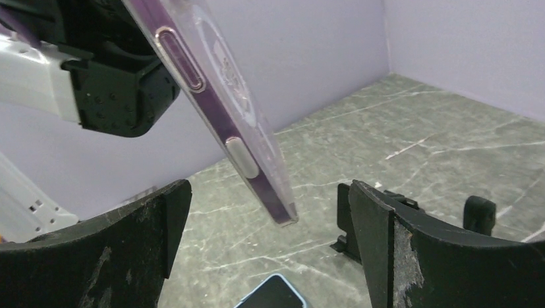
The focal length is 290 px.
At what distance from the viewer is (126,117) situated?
0.24m

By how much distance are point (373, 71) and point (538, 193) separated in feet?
1.65

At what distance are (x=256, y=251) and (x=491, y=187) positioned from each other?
35.2cm

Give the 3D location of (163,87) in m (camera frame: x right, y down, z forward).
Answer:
(-0.096, -0.058, 0.254)

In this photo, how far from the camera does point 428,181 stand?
1.414ft

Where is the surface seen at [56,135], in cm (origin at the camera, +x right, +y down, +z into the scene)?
(-46.4, -3.9, 61.9)

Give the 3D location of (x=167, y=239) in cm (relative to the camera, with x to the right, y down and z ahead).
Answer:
(-4.4, 3.6, 12.2)

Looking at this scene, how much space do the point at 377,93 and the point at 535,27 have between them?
326 millimetres

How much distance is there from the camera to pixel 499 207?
35.6 centimetres

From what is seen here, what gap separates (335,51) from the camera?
71.0 cm

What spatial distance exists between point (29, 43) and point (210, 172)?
19.43 inches

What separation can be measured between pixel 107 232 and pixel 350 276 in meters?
0.34

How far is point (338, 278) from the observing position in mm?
365

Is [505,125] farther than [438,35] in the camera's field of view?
No

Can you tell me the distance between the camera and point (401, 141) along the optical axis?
20.67 inches

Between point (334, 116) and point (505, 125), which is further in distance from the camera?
point (334, 116)

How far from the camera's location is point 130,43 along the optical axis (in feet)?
0.73

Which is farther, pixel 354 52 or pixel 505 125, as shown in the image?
pixel 354 52

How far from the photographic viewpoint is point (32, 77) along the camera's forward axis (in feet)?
0.77

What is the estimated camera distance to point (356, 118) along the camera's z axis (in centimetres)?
64.6

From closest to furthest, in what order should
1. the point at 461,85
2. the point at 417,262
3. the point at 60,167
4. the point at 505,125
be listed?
the point at 417,262
the point at 505,125
the point at 461,85
the point at 60,167

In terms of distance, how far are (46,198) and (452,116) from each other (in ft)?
2.19

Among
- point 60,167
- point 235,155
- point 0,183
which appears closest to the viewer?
point 235,155
